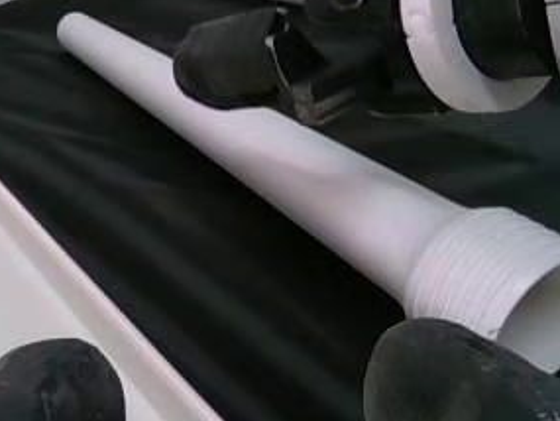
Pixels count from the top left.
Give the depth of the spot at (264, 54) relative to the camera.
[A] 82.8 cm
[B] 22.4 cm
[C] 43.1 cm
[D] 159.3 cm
B
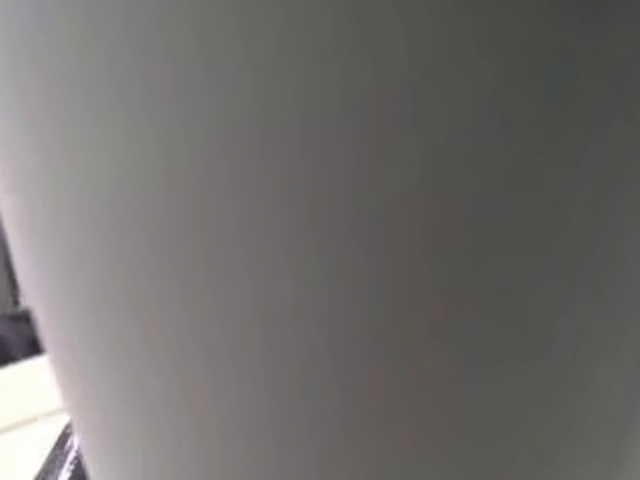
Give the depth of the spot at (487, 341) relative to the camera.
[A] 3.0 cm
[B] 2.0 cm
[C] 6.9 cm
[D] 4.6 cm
D
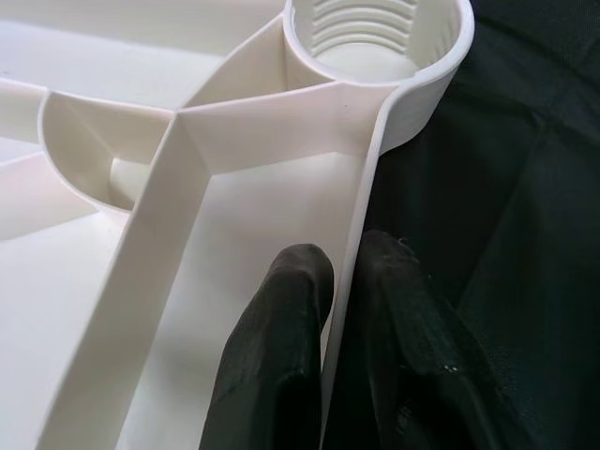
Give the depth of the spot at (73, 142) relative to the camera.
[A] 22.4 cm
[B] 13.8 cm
B
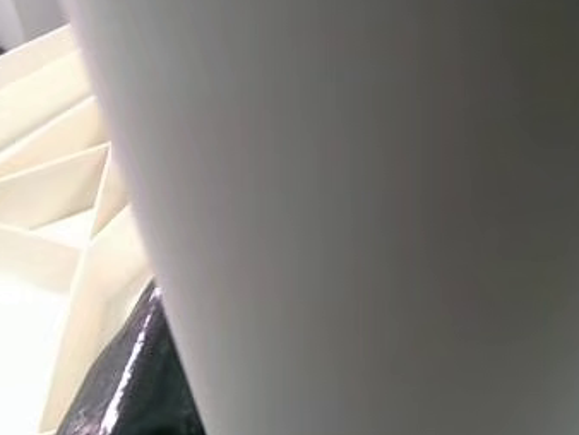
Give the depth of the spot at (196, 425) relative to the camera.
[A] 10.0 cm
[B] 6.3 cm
B
